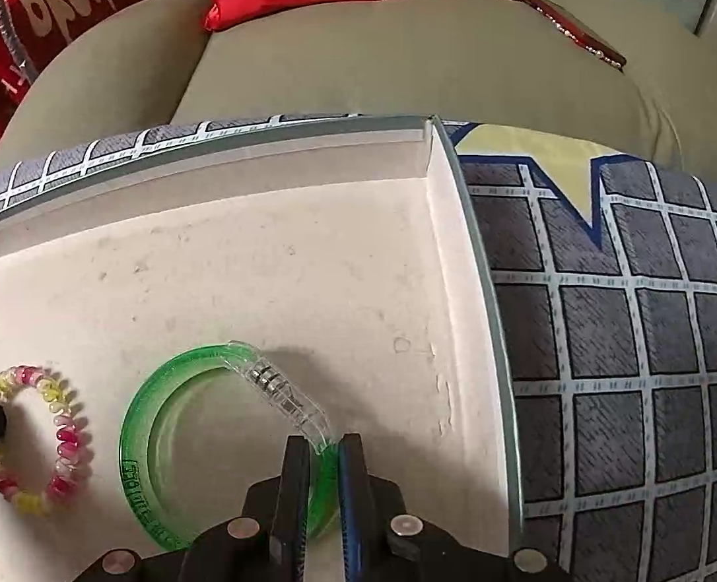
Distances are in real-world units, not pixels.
- Give an estimate of the distance between pixel (x=236, y=156) and pixel (x=113, y=392).
- Around 105 mm, point to point.
- Calculate the distance from pixel (x=0, y=270) to pixel (x=376, y=221).
- Around 212 mm, point to point.
- Is the separation between pixel (x=113, y=392) and the camera under 70 mm? Yes or no?
- No
- Measure pixel (x=280, y=241) to pixel (x=210, y=170), straight line.
- Around 42 mm, point to point.
- Estimate depth: pixel (x=280, y=241).
- Roughly 159 mm.
- From this vantage point, how far off is pixel (x=139, y=206)?
- Somewhere near 164 mm.
- Depth reading at pixel (x=236, y=156)?
- The camera is 149 mm from pixel (x=236, y=156).
- Please report the distance between the lens and pixel (x=210, y=170).
- About 153 mm from the camera.
